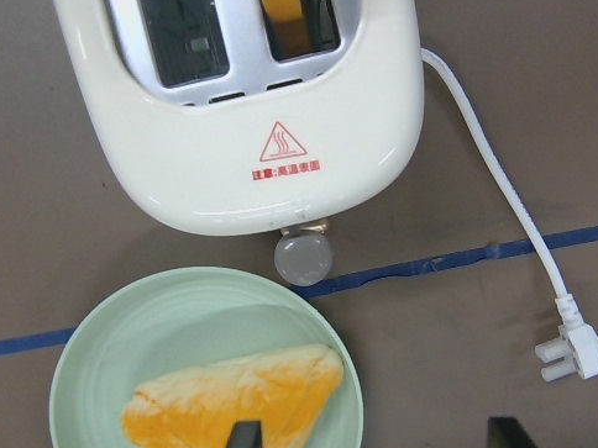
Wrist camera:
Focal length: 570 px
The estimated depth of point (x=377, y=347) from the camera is 0.380 meters.
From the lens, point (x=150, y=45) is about 0.217 meters away.
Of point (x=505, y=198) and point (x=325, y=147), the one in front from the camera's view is point (x=325, y=147).
